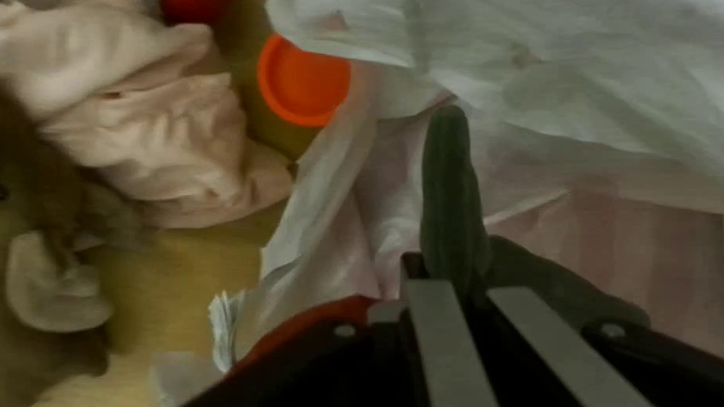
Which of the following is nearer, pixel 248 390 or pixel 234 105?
pixel 248 390

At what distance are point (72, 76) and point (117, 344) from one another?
0.607 feet

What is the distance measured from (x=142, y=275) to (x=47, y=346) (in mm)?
67

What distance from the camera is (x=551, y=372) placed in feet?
0.330

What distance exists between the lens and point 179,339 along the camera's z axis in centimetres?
35.6

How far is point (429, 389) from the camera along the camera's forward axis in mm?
94

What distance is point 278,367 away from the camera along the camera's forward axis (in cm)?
10.5

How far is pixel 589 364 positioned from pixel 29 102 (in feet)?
0.836

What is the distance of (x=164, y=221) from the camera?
0.323 metres

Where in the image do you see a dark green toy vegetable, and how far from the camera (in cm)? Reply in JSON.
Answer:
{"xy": [450, 185], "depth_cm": 15.0}

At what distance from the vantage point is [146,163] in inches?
10.73

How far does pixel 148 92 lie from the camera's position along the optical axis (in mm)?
263

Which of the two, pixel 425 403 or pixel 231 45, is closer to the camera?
pixel 425 403

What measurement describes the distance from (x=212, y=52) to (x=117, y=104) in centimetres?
5.7

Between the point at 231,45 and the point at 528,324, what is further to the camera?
the point at 231,45

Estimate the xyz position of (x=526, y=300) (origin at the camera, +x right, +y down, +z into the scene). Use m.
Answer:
(0.036, 0.022, 0.128)

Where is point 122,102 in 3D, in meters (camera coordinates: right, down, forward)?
(-0.110, -0.047, 0.260)

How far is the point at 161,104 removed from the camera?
10.54 inches
